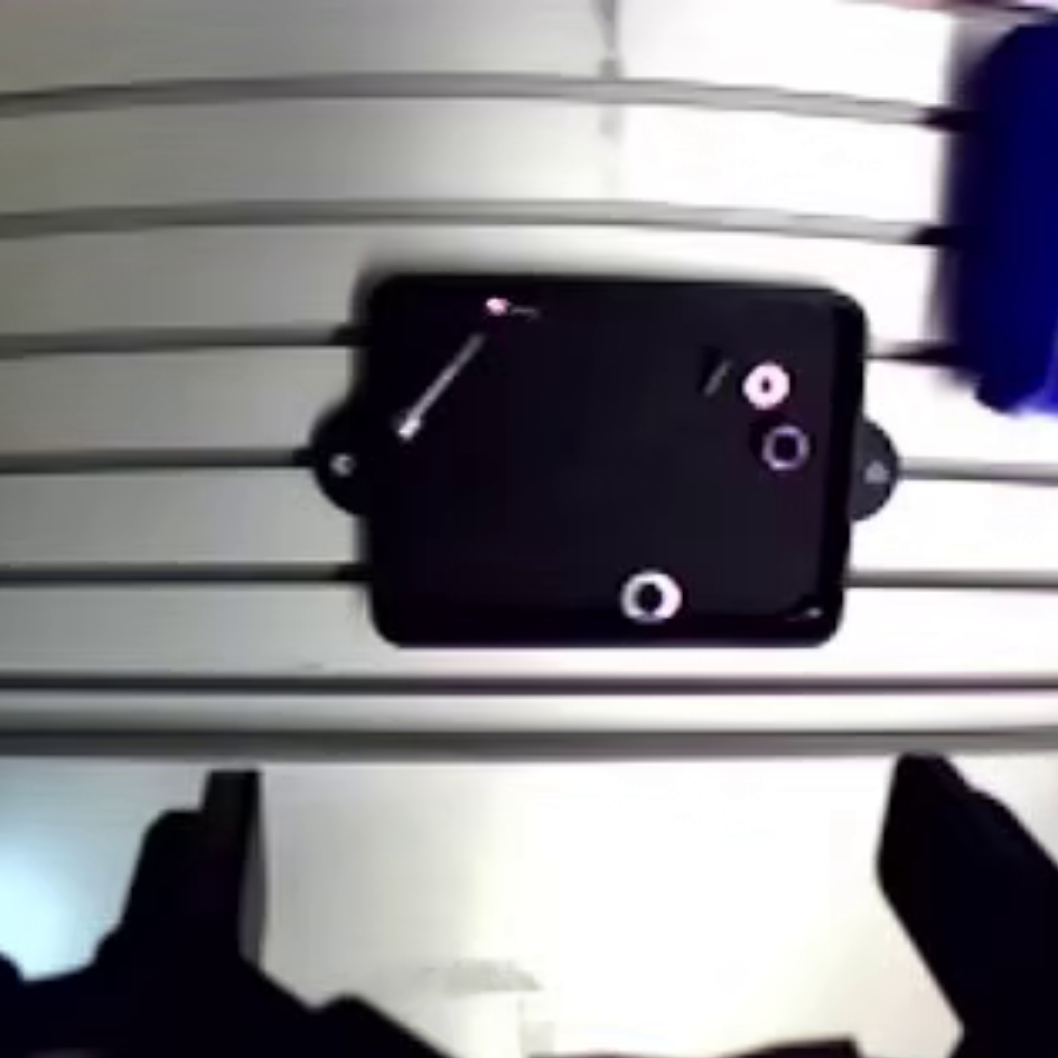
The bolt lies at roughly 495 mm from the camera.
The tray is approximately 152 mm in width.
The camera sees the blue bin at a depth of 443 mm.
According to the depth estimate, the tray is 522 mm from the camera.
